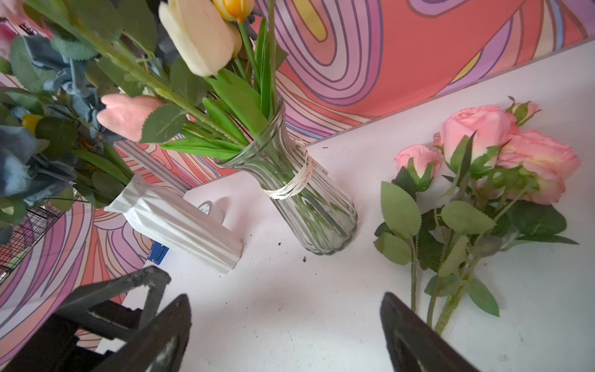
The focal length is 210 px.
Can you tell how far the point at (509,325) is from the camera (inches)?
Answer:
approximately 7.4 inches
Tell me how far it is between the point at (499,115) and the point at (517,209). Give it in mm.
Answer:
approximately 98 millimeters
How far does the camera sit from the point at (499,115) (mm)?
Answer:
approximately 232 millimeters
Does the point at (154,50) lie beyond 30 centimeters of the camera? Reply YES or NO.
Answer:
NO
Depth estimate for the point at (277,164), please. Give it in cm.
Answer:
approximately 23.1 centimeters
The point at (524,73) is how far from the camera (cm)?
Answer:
approximately 31.6 centimeters
